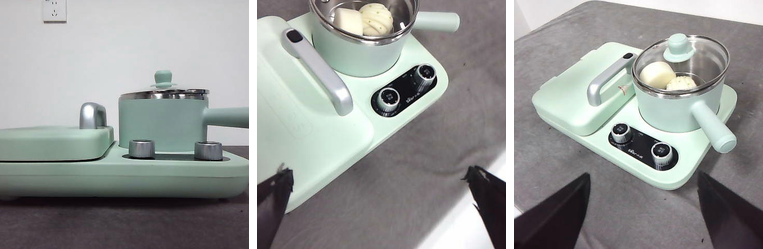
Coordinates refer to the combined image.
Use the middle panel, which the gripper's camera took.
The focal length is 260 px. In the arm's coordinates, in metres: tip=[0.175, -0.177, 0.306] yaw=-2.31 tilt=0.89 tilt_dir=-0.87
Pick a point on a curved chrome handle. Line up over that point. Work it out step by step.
Curved chrome handle: pixel (318, 71)
Where the gripper would land: (351, 233)
Gap right in the picture ~ -0.060 m
Gap up in the picture ~ 0.177 m
Picture right, in the arm's axes = (cos(yaw), sin(yaw)) = (cos(-2.31), sin(-2.31)) = (-0.674, -0.739)
Picture up, in the arm's axes = (-sin(yaw), cos(yaw)) = (0.739, -0.674)
Move = gap right * picture right + gap up * picture up = -0.060 * (-0.674, -0.739) + 0.177 * (0.739, -0.674) = (0.171, -0.075) m
New position = tip + move = (0.175, -0.177) + (0.171, -0.075) = (0.346, -0.252) m
Length of the move = sqrt(0.171**2 + (-0.075)**2) = 0.187 m
Lined up to begin with (within 0.02 m)? 0.187 >= 0.02, so no
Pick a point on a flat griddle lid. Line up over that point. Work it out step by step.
Flat griddle lid: pixel (265, 108)
Where the gripper would land: (351, 233)
Gap right in the picture ~ -0.123 m
Gap up in the picture ~ 0.134 m
Picture right, in the arm's axes = (cos(yaw), sin(yaw)) = (cos(-2.31), sin(-2.31)) = (-0.674, -0.739)
Picture up, in the arm's axes = (-sin(yaw), cos(yaw)) = (0.739, -0.674)
Move = gap right * picture right + gap up * picture up = -0.123 * (-0.674, -0.739) + 0.134 * (0.739, -0.674) = (0.182, 0.001) m
New position = tip + move = (0.175, -0.177) + (0.182, 0.001) = (0.357, -0.176) m
Length of the move = sqrt(0.182**2 + 0.001**2) = 0.182 m
Lined up to begin with (within 0.02 m)? 0.182 >= 0.02, so no
